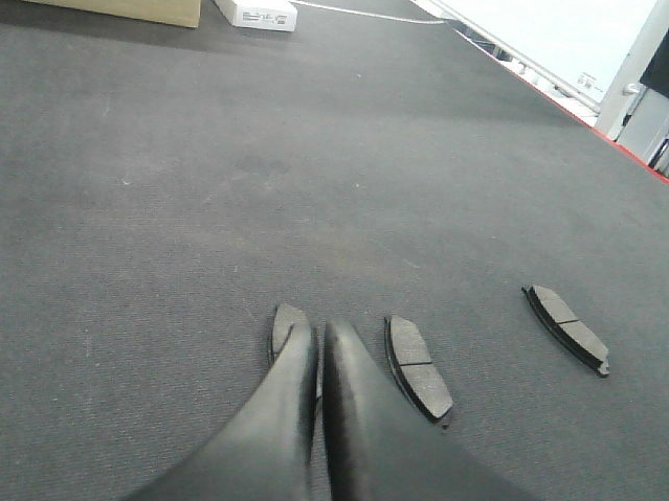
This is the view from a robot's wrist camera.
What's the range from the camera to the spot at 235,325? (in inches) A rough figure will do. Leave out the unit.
17

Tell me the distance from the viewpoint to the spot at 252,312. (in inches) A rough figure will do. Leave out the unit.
18

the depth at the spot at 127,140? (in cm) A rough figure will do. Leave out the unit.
62

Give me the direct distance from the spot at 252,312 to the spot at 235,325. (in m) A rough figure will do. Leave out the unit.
0.02

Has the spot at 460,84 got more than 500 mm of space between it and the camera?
Yes.

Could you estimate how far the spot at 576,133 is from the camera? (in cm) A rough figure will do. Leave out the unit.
103

